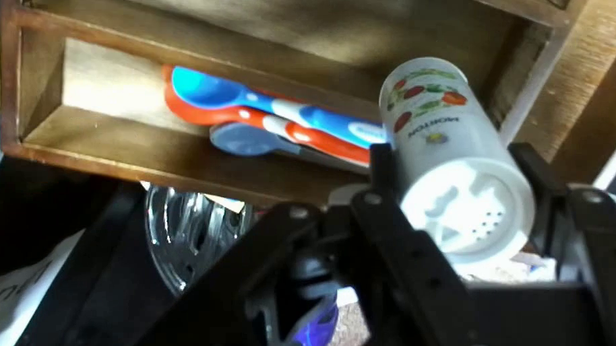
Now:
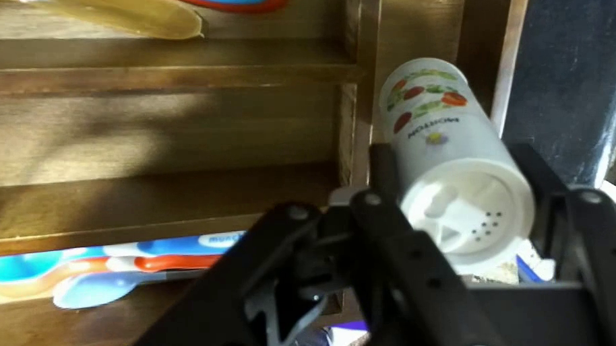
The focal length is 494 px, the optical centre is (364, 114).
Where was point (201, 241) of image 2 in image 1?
[350, 127]
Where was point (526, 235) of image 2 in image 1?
moved
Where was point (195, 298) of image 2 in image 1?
on the gripper
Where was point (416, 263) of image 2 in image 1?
on the gripper
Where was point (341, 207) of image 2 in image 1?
on the gripper
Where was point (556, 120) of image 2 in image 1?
out of view
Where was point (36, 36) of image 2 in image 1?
out of view
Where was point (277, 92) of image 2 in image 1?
[459, 20]
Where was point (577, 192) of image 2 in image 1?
on the gripper
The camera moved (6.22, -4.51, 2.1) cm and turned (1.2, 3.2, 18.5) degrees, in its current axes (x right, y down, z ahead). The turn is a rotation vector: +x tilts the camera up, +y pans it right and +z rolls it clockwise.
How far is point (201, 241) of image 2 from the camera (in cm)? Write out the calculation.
Same point in image 1: (350, 127)
Lens distortion: small
With the camera's turn undone = (350, 127) rotated by (-1.2, -3.2, -18.5) degrees = (329, 145)
Disparity in x = 329 − 201 = 128 px
Pixels from centre = 329 − 364 = -35 px
Depth = (focal length × move right − pixels from centre × move ahead) / disparity = (494 × 6.22 − (-35) × 2.1) / 128 = (3072.68 − (-73.5)) / 128 = 3146.18 / 128 = 24.6 cm
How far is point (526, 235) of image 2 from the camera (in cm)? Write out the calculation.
Same point in image 1: it moved, so can't triangulate
Estimated depth ≈ 14.4 cm
